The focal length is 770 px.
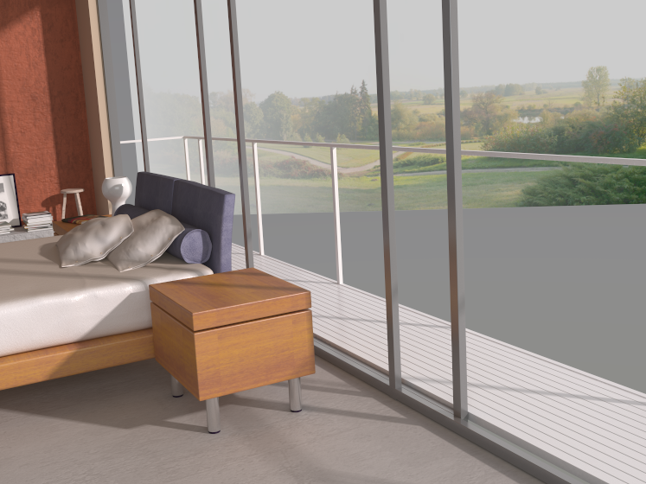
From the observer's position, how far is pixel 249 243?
5020 mm

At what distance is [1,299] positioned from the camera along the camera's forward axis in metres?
3.55

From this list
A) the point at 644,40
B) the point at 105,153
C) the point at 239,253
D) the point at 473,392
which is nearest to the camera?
the point at 473,392

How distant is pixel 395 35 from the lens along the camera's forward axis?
23.3m

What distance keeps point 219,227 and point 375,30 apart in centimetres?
137

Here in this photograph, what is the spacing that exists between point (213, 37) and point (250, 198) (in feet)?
17.4

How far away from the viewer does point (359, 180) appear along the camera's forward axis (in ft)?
79.9

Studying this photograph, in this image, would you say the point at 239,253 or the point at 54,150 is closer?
the point at 239,253

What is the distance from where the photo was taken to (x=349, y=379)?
3.90 metres

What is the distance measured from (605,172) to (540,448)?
2163 cm

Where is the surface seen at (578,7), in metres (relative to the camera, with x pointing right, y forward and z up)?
(7.31, 22.25, 6.75)

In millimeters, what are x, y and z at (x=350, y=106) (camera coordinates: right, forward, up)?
(859, 23926, 4230)

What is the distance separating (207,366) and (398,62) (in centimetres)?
2124

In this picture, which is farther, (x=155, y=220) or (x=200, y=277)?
(x=155, y=220)

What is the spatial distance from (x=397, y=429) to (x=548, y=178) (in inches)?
834

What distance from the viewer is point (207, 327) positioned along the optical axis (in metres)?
3.21

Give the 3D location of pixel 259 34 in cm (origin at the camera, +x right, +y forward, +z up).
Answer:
(-199, 2397, 657)

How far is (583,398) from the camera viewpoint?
3.37m

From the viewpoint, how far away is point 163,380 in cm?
400

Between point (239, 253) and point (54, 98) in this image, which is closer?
point (239, 253)

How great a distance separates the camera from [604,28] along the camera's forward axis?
22.3m

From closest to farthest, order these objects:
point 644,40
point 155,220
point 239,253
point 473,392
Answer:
point 473,392 → point 155,220 → point 239,253 → point 644,40

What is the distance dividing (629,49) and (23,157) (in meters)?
19.2
